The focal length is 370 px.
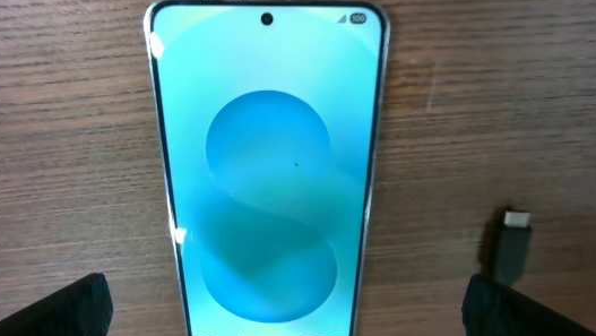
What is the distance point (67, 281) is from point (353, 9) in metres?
0.15

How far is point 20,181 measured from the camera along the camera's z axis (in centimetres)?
13.0

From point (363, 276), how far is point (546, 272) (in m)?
0.08

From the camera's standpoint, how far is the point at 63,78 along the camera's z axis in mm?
117

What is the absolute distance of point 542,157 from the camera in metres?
0.14

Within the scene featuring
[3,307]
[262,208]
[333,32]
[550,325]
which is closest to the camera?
[550,325]

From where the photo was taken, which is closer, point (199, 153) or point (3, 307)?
point (199, 153)

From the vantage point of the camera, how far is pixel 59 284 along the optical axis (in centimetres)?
14.8

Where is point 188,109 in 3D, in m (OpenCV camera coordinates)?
(-0.035, -0.019, 0.115)

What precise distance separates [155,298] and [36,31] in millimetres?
108

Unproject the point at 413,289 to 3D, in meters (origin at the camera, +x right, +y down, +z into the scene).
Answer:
(0.049, 0.052, 0.158)

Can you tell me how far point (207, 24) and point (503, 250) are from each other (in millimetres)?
135

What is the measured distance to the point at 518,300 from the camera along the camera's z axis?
77 mm

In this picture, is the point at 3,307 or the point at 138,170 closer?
the point at 138,170

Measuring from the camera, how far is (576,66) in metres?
0.12

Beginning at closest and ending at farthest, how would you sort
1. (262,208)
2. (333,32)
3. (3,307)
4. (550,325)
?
1. (550,325)
2. (333,32)
3. (262,208)
4. (3,307)

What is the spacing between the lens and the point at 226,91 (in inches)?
4.45

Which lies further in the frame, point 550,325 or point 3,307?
point 3,307

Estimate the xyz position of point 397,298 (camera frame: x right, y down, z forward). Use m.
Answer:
(0.043, 0.056, 0.159)

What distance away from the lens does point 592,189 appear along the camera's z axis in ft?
0.47

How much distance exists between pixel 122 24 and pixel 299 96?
59 millimetres

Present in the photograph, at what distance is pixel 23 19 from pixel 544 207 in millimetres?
195

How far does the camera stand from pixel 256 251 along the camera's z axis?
0.447 ft
